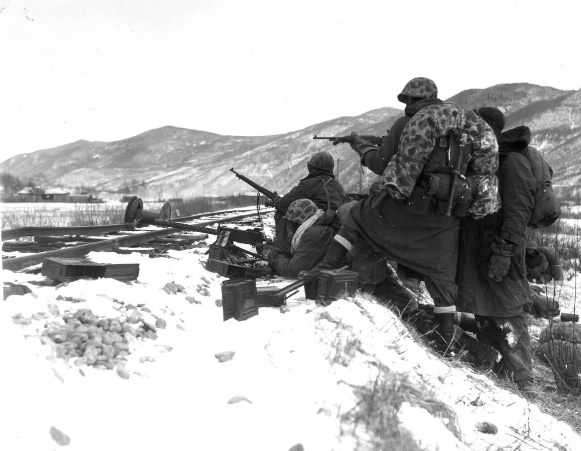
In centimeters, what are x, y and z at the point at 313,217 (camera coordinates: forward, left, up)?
(530, -24, 8)

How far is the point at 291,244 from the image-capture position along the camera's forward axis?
5.55 m

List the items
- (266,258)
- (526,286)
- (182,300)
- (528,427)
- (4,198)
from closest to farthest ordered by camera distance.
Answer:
(528,427)
(182,300)
(526,286)
(266,258)
(4,198)

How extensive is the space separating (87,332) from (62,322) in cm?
19

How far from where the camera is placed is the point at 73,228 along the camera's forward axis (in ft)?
25.0

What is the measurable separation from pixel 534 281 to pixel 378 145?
478 centimetres

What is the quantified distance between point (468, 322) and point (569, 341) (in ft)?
3.40

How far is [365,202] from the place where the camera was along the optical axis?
4.40m

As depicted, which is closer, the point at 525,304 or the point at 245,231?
the point at 525,304

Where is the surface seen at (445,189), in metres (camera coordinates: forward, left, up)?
(3.84, -1.14, 0.27)

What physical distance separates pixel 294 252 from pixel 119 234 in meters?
3.77

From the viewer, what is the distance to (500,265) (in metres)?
3.99

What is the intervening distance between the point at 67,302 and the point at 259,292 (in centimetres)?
117

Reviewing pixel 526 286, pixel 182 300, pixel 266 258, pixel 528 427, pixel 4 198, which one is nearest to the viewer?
pixel 528 427

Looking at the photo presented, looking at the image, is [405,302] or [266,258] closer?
[405,302]

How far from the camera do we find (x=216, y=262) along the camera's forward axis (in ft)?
16.4

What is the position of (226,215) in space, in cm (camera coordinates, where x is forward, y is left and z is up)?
(1498, 183, 30)

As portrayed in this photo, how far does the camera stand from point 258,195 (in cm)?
752

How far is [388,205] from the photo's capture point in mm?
4203

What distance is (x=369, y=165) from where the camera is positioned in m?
4.50

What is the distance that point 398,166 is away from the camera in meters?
3.96

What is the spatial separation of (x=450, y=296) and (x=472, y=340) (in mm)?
715

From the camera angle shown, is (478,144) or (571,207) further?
(571,207)
